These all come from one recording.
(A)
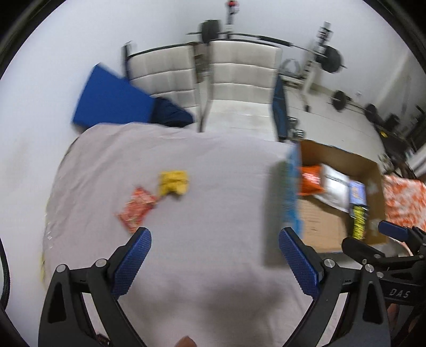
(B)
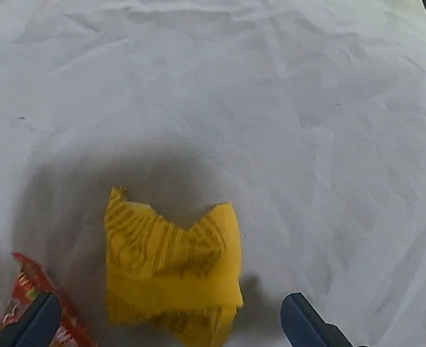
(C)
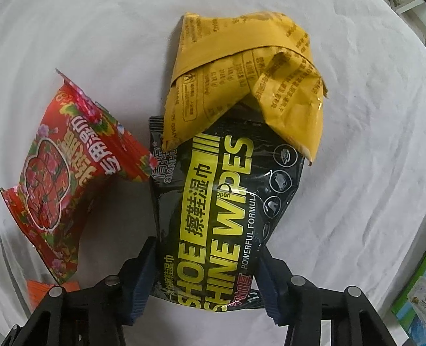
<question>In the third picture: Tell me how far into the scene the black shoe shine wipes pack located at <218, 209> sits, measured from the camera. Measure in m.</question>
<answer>0.094</answer>
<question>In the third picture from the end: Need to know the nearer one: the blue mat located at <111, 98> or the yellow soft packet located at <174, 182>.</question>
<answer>yellow soft packet</answer>
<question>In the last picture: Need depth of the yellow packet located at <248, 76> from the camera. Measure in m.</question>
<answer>0.078</answer>
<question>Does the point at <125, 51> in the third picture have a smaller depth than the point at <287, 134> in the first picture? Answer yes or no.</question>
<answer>Yes</answer>
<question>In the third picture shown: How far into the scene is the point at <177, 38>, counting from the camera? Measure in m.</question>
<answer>0.106</answer>
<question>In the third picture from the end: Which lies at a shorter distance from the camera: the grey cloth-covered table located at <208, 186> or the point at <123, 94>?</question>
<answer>grey cloth-covered table located at <208, 186></answer>
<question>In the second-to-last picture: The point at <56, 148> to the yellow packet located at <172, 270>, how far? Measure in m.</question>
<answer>0.102</answer>
